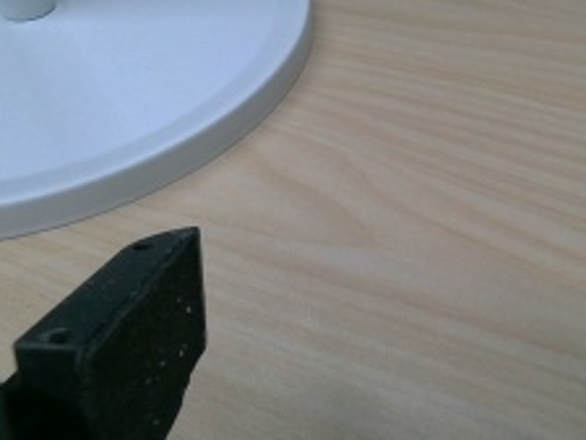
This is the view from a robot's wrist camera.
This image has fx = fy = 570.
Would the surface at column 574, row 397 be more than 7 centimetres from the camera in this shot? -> Yes.
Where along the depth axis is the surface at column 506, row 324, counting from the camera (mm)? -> 134 millimetres.
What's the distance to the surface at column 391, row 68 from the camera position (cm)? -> 20.4 centimetres.
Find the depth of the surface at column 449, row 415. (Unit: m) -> 0.121 metres.
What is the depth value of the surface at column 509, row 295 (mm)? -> 139 millimetres.
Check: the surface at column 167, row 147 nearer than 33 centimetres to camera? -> Yes.
